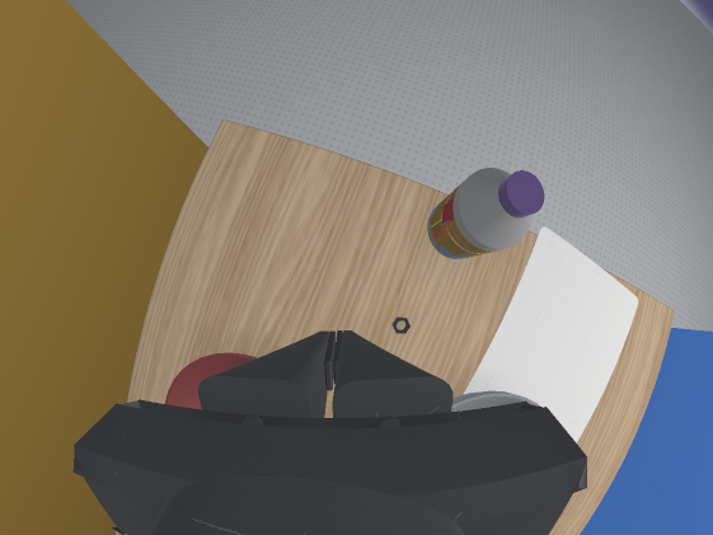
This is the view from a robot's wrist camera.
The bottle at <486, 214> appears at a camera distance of 8.6 in.
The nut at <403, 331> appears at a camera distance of 12.8 in.
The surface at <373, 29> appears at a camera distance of 51.6 in.
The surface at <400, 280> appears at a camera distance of 13.3 in.
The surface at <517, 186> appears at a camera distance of 7.5 in.
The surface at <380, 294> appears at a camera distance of 13.2 in.
